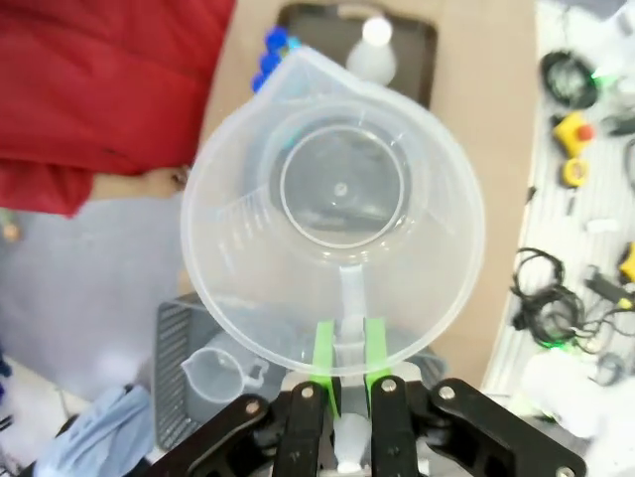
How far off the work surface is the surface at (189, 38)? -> roughly 61 mm
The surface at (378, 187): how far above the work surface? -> roughly 414 mm
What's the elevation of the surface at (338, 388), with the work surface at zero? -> roughly 496 mm
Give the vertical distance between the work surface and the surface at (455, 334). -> roughly 0 mm
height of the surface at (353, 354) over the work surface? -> roughly 491 mm
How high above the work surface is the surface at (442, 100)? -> roughly 0 mm
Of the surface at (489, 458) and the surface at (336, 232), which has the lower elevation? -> the surface at (336, 232)
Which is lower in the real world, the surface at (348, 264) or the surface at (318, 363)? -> the surface at (348, 264)
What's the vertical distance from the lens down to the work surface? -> roughly 604 mm
